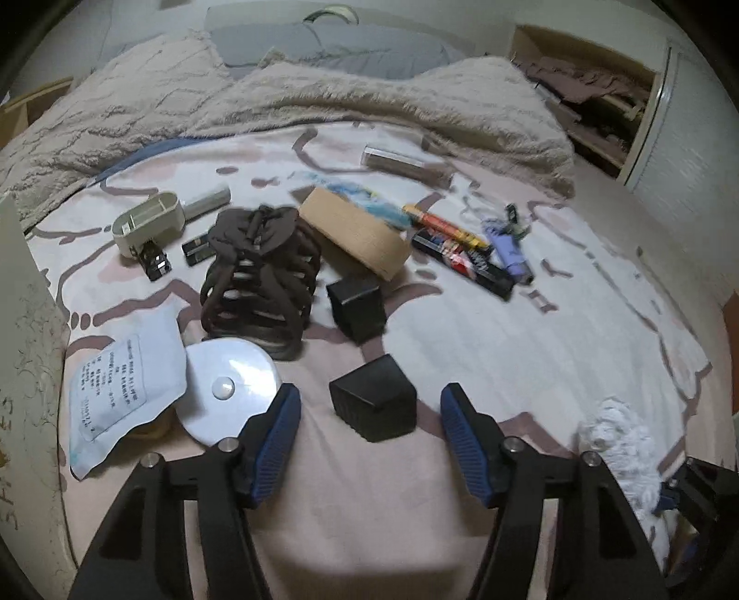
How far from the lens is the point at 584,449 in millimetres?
109

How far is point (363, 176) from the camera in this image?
0.876ft

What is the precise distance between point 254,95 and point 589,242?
0.52 m

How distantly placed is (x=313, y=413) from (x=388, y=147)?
323mm

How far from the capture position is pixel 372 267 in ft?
0.49

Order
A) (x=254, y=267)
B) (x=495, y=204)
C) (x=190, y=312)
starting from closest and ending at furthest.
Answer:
(x=254, y=267), (x=190, y=312), (x=495, y=204)

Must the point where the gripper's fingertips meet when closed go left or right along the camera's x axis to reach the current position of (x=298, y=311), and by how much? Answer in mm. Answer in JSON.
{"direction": "left", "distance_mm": 32}

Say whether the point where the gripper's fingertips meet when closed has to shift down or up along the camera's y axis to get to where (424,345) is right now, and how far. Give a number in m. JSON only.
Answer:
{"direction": "up", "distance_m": 0.020}

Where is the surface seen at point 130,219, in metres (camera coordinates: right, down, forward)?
(-0.185, -0.076, 0.156)

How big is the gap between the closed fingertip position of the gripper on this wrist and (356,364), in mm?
14

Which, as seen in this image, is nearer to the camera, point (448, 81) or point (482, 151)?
point (482, 151)

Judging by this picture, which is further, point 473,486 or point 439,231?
point 439,231

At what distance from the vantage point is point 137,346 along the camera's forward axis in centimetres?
10.7

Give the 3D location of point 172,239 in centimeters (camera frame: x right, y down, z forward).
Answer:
(-15.1, -6.1, 17.8)

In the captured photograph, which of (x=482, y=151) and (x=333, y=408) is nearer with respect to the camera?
(x=333, y=408)

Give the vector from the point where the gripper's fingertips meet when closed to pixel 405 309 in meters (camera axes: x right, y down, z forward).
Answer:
(0.022, -0.039, 0.030)

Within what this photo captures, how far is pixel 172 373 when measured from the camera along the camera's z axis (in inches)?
3.82

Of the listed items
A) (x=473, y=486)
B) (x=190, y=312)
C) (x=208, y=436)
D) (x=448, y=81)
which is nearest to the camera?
(x=473, y=486)

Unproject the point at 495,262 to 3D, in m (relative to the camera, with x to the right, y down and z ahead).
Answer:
(0.101, -0.043, 0.204)

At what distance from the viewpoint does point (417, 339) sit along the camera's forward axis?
0.15 meters

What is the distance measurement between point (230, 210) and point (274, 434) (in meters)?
0.12

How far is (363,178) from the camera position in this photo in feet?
0.86

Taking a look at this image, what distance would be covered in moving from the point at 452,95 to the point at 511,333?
434 mm

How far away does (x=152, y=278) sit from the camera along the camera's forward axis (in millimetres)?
152

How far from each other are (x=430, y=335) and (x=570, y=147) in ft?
1.60

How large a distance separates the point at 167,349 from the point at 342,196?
142 mm

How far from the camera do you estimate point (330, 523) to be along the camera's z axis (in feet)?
0.28
